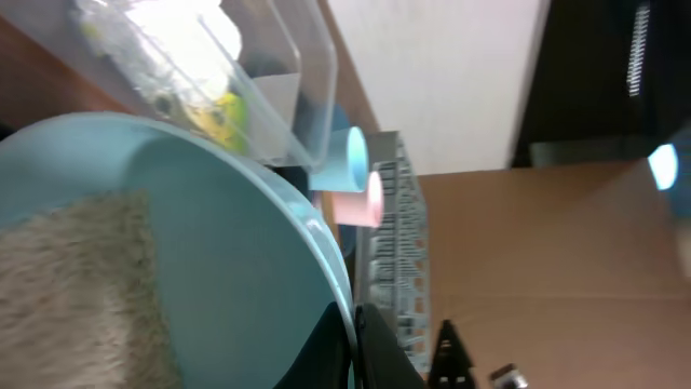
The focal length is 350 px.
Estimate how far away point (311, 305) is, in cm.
12.3
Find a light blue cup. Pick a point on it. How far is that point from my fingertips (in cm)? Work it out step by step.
Where the fingertips would meet: at (344, 319), depth ≈ 9.5 cm
Light blue cup: at (341, 176), depth ≈ 38.2 cm
Forward = object depth − fingertip depth = 38.2 − 9.5 = 28.7 cm
Right of the fingertips ≈ -0.6 cm
Down from the fingertips ≈ -5.4 cm
Total distance = √(forward² + right² + down²) = √(28.7² + (-0.6)² + (-5.4)²) = 29.2 cm
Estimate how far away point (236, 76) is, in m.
0.18
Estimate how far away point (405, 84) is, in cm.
78.7
